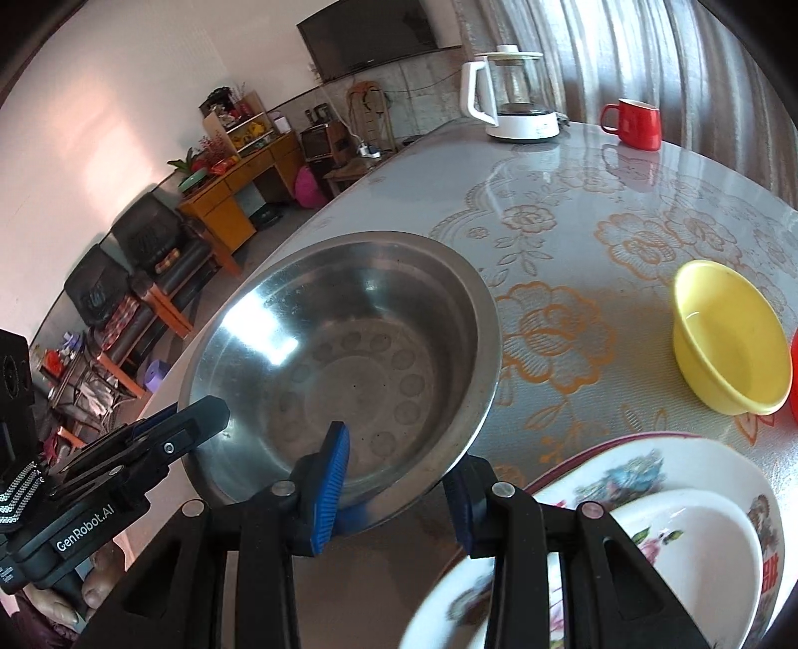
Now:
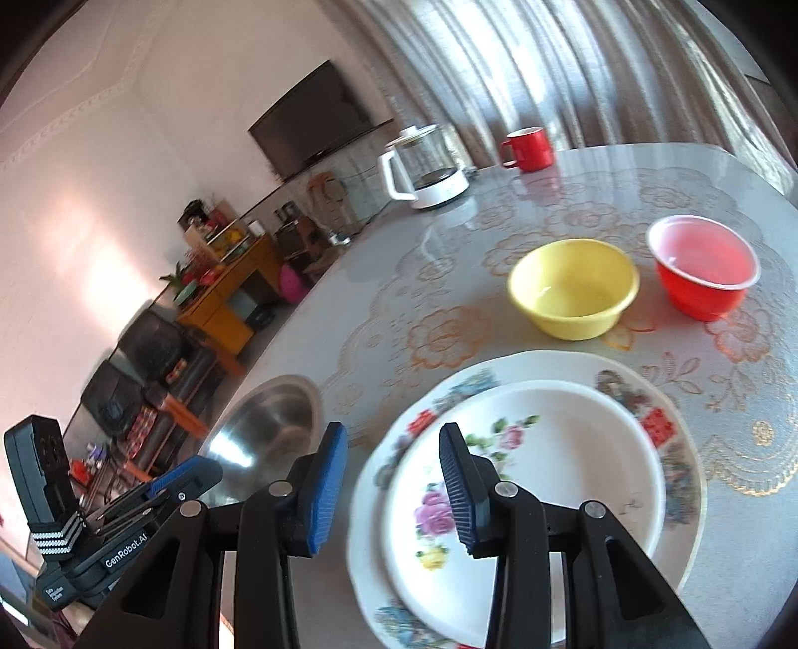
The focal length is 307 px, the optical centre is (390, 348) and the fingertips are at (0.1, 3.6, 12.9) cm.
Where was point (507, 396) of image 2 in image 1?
[675, 509]
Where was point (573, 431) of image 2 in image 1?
[704, 563]
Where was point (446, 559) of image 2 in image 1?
out of view
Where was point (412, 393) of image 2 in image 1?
[499, 414]
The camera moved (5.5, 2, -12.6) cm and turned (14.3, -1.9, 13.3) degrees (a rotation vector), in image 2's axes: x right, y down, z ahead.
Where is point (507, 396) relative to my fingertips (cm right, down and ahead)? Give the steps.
In image 1: (675, 509)
Lens distortion: too large to triangulate
Estimated depth ≈ 17.6 cm
Right of the camera ≈ 7.2 cm
Down from the camera ≈ 2.9 cm
From the fingertips = (right, down, depth) − fingertips = (7.2, 2.9, 17.6) − (0.1, 3.6, 12.9) = (7.1, -0.7, 4.7) cm
Would the fingertips close on that exact spot? no
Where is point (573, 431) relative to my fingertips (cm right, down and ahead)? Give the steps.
In image 1: (704, 563)
Lens distortion: too large to triangulate
Estimated depth ≈ 14.9 cm
Right of the camera ≈ 10.5 cm
Down from the camera ≈ 4.8 cm
From the fingertips = (right, down, depth) − fingertips = (10.5, 4.8, 14.9) − (0.1, 3.6, 12.9) = (10.4, 1.2, 2.0) cm
Would the fingertips close on that exact spot? no
